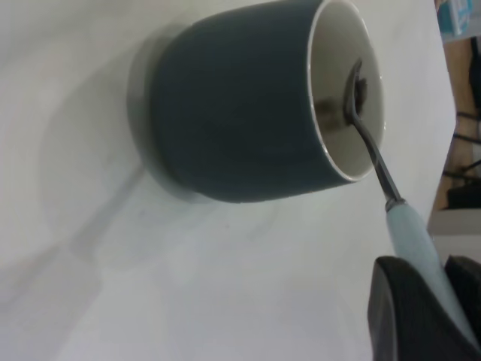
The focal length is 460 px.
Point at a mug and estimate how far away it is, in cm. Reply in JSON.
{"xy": [241, 79], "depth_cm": 18.6}
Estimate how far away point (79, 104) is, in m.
0.196
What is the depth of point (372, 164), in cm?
21.1
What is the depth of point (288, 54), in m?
0.178
